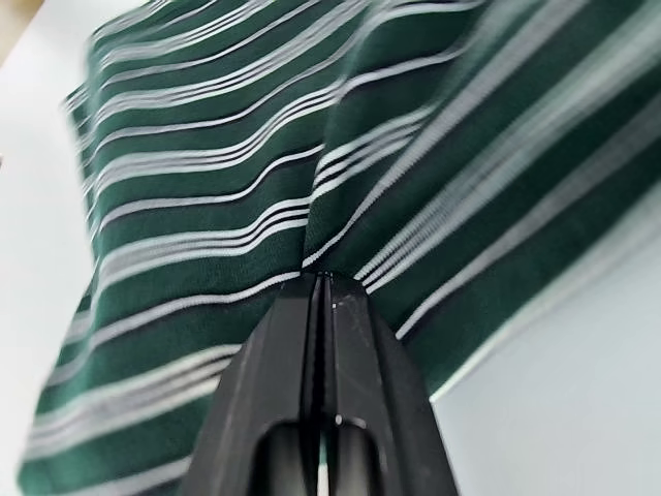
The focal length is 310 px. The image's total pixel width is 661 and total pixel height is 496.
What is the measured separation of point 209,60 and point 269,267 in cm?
12.3

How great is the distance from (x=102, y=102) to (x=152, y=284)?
13.3 centimetres

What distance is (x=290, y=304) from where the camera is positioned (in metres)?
0.07

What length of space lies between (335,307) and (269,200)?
0.06 meters

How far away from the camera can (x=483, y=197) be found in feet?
0.31

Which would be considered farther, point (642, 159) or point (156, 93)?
point (156, 93)

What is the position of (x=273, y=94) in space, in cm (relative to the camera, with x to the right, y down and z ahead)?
(-2.5, -7.1, 13.1)

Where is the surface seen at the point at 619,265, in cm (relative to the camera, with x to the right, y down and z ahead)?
(8.6, 0.0, 9.4)

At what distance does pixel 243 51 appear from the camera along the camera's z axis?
0.15m

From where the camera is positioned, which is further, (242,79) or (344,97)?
(242,79)

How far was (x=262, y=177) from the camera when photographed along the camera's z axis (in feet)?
0.37

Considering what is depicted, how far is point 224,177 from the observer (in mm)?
124

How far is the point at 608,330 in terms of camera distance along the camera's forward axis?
0.309 ft

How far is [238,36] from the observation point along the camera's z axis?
156mm

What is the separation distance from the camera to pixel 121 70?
17.3 centimetres

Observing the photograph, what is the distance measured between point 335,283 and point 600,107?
97mm

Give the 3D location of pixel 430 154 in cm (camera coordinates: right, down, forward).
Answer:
(2.9, -3.3, 9.4)

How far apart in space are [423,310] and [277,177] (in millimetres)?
67

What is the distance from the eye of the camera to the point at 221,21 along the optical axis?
0.16 metres

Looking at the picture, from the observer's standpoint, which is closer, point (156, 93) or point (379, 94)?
point (379, 94)

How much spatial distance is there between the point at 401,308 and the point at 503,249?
3.6cm
